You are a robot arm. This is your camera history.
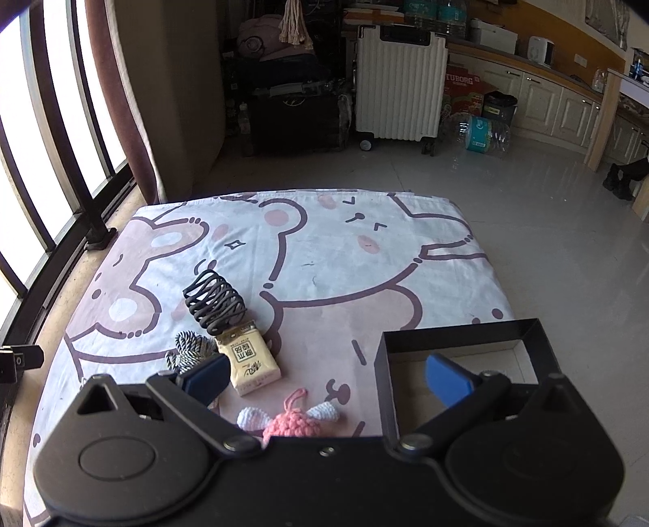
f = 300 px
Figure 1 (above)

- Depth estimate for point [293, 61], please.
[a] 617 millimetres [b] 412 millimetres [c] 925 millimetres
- [c]
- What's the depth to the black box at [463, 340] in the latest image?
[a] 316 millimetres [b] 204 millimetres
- [a]
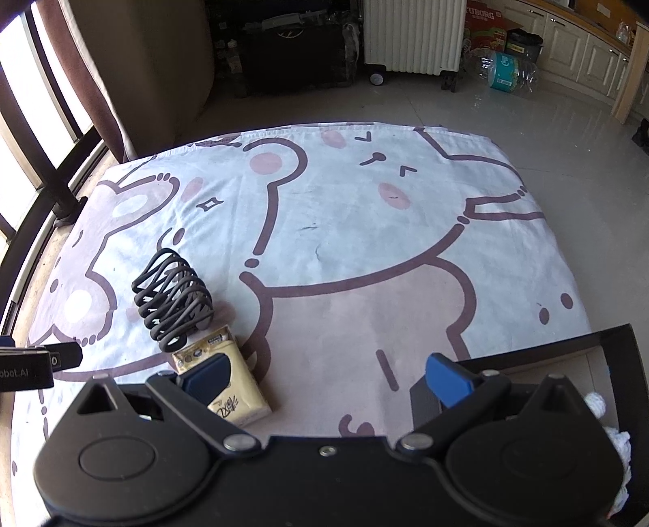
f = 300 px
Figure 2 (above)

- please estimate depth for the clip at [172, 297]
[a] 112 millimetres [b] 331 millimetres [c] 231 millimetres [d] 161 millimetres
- [c]
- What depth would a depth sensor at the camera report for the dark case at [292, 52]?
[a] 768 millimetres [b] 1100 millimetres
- [a]
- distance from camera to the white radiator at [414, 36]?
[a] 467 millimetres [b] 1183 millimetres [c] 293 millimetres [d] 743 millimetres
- [d]
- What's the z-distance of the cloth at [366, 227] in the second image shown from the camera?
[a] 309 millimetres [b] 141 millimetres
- [a]
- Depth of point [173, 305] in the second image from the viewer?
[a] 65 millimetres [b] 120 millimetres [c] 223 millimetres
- [c]
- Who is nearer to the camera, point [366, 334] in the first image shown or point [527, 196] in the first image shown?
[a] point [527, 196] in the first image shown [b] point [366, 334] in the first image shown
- [b]
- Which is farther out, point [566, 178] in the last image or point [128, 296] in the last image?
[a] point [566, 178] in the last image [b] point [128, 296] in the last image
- [a]
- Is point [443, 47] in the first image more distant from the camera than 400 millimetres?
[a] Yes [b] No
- [a]
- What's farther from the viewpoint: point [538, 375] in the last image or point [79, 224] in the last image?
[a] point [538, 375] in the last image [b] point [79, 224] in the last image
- [b]
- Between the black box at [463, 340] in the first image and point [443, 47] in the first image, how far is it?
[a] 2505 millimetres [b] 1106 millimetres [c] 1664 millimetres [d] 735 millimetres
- [b]
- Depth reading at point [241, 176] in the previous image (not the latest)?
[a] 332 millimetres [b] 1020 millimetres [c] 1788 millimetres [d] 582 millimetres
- [b]
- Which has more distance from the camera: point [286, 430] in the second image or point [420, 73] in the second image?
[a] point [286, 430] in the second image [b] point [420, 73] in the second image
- [b]
